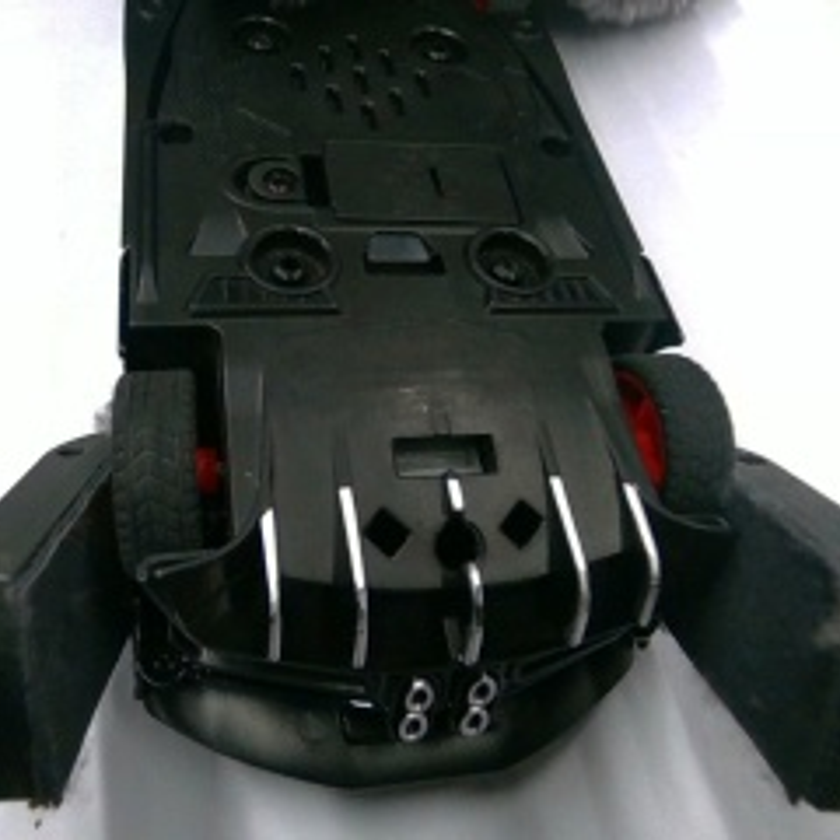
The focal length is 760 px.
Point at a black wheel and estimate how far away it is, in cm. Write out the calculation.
Position in the image: (155, 418)
Edges: (157, 372), (157, 551)
Span in pixels = 551 − 372 = 179 px
Physical span ≈ 1.9 cm
Depth = focal length × physical span / span in pixels = 760 × 1.9 / 179 = 8.1 cm
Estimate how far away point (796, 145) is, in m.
0.15
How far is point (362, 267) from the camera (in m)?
0.09
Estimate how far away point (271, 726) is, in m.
0.08
